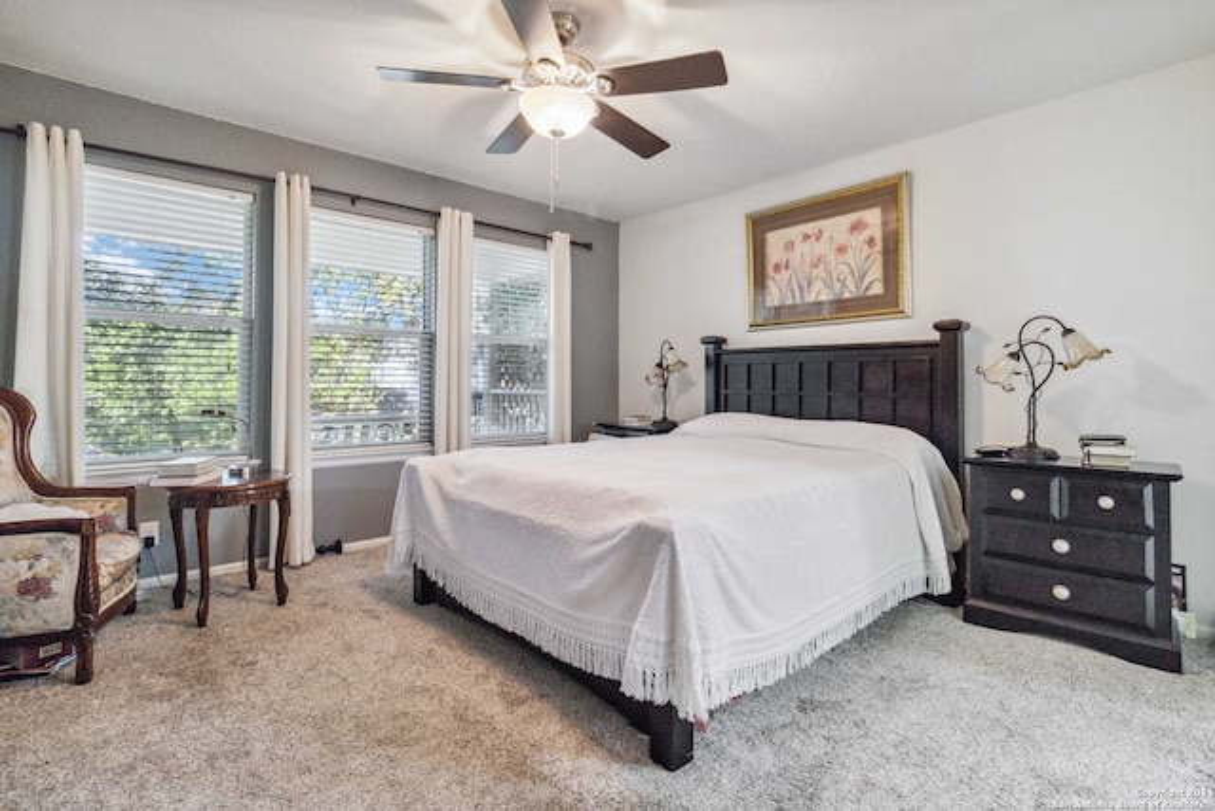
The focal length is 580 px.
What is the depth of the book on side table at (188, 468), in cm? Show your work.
Edge pixels: (156, 469), (220, 465)
Physical size ≈ 29.2 cm
Size in the image = √((220 − 156)² + (469 − 465)²) = 64 px
Distance from the camera = focal length × physical size ÷ size in the image = 580 × 29.2 ÷ 64 = 264.6 cm
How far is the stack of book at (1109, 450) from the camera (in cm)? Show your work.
Edge pixels: (1079, 449), (1133, 451)
Physical size ≈ 22.9 cm
Size in the image = √((1133 − 1079)² + (451 − 449)²) = 54 px
Distance from the camera = focal length × physical size ÷ size in the image = 580 × 22.9 ÷ 54 = 246.0 cm
